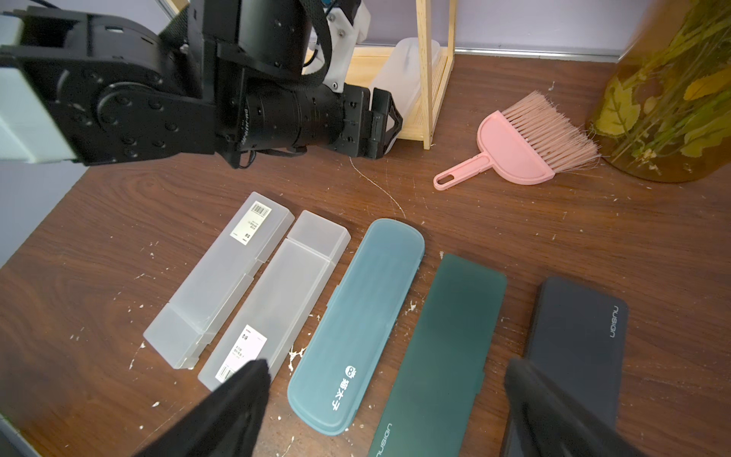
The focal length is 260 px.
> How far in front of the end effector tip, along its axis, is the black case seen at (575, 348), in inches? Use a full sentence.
Along the gripper's pointing direction, the black case seen at (575, 348) lies ahead of the fingertips by 4.0 in.
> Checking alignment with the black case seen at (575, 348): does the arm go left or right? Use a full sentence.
In the photo, the black case seen at (575, 348) is found to the right of the gripper.
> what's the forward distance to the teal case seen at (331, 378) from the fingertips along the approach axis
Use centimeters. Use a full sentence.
Along the tool axis, the teal case seen at (331, 378) sits beyond the tool tip by 10.9 cm.
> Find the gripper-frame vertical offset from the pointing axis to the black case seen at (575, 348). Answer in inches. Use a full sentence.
In the end effector's frame, the vertical correction needed to align with the black case seen at (575, 348) is 4.1 in down.
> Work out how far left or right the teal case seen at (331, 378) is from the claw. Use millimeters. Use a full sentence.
The lateral offset of the teal case seen at (331, 378) from the gripper fingertips is 49 mm left.
